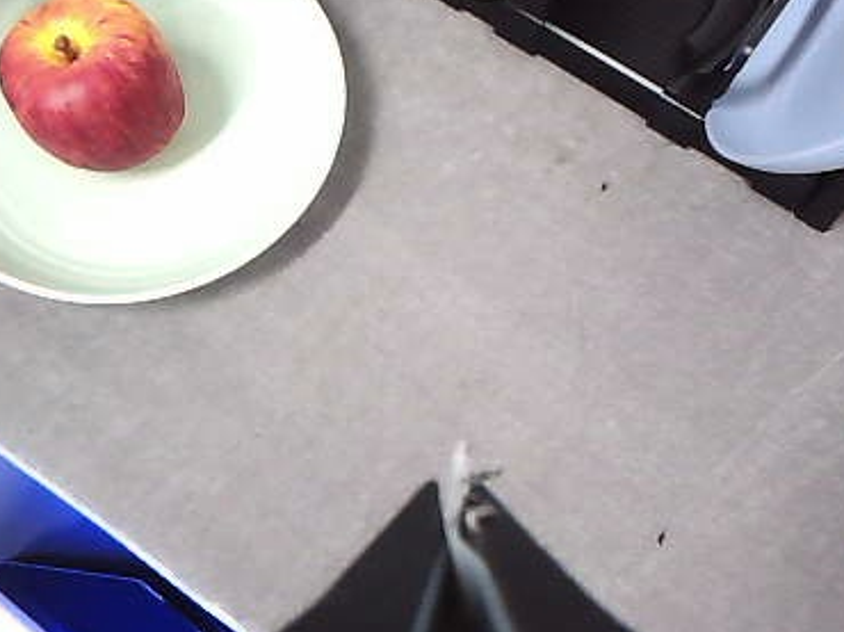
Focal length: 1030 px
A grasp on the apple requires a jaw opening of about 6.9 cm.
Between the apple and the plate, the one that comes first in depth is the apple.
